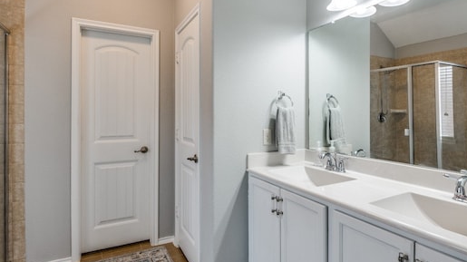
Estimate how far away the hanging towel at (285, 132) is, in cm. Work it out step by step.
Edge pixels: (284, 106), (286, 154)
Real span ≈ 34.0 cm
Span in pixels = √((286 − 284)² + (154 − 106)²) = 48 px
Focal length ≈ 270 px
Distance = focal length × real span / span in pixels = 270 × 34.0 / 48 = 191.2 cm
